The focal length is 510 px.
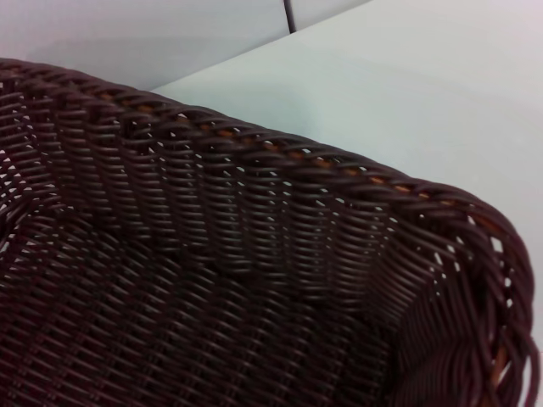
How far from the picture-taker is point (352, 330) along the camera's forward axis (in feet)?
1.13

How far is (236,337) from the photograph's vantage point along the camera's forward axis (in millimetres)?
344

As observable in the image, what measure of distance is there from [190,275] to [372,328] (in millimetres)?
132

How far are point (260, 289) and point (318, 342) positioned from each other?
0.05 metres

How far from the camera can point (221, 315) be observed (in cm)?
35.2

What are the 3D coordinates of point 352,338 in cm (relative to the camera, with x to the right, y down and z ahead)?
(5.0, 8.9, 34.2)

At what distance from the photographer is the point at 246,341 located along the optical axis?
34.2 centimetres

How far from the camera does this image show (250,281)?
361 mm

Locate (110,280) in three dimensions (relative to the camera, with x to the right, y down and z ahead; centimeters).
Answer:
(-11.9, 5.4, 36.8)

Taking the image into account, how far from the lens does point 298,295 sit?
1.159 feet

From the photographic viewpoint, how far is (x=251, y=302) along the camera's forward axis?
1.169ft

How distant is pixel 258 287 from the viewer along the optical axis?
360 millimetres

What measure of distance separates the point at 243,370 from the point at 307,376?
4.1 cm

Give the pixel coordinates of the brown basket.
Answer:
(212, 255)
